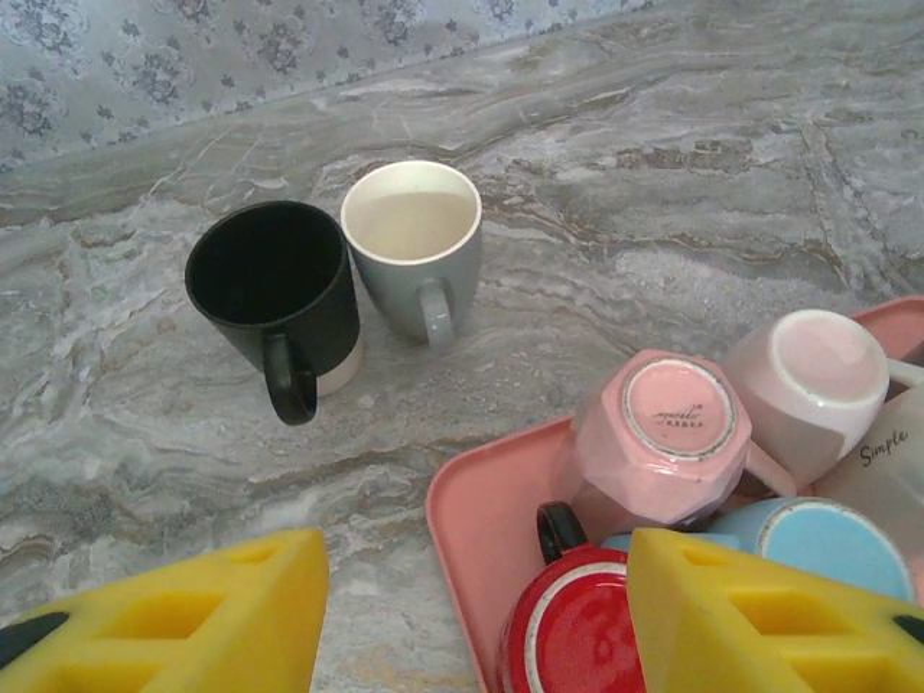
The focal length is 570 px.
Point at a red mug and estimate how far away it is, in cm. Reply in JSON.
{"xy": [569, 635], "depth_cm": 21.8}
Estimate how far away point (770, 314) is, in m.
0.40
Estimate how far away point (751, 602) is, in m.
0.07
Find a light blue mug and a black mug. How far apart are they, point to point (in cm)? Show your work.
Light blue mug: at (813, 534), depth ≈ 21.7 cm
Black mug: at (267, 273), depth ≈ 34.8 cm
Difference across the image ≈ 28.3 cm
Depth difference = 34.8 − 21.7 = 13.1 cm
Total distance = √(difference across the image² + depth difference²) = √(28.3² + 13.1²) = 31.2 cm
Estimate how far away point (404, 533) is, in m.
0.33
